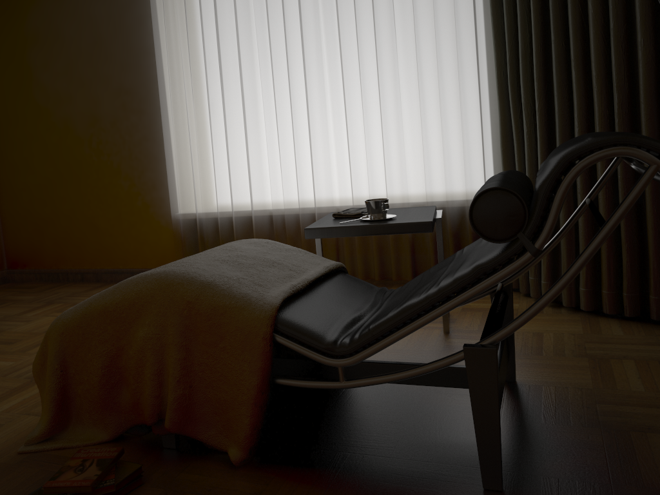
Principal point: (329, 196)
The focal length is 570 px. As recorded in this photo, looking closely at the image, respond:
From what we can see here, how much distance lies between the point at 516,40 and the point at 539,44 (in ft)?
0.63

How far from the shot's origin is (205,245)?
3.68 m

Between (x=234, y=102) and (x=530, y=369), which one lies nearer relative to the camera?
(x=530, y=369)

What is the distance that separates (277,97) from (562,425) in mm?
2409

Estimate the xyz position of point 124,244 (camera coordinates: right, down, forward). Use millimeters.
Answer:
(-1472, 345, 4068)

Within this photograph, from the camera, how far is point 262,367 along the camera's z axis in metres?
1.48

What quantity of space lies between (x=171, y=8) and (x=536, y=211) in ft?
10.0

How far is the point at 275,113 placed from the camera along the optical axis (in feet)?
11.4

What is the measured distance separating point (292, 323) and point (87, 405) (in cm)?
74

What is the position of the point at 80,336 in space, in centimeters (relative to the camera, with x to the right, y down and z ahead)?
(-75, 42, 172)

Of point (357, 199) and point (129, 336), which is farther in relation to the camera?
point (357, 199)

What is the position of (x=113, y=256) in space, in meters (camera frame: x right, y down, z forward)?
(-1.57, 0.43, 4.11)

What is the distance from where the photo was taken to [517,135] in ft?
9.14

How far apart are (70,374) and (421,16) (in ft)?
7.88

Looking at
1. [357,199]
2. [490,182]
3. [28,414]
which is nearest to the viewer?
[490,182]

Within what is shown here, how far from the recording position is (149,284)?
1617 mm

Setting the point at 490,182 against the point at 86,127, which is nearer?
the point at 490,182

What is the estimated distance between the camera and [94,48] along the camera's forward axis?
3977 millimetres

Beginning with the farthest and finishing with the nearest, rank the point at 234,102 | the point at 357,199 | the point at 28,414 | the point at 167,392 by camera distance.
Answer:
the point at 234,102, the point at 357,199, the point at 28,414, the point at 167,392

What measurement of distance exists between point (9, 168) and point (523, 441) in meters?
4.23

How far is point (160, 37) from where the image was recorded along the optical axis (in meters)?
3.68

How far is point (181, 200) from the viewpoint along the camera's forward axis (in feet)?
12.2

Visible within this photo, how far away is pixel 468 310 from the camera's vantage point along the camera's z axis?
271 centimetres
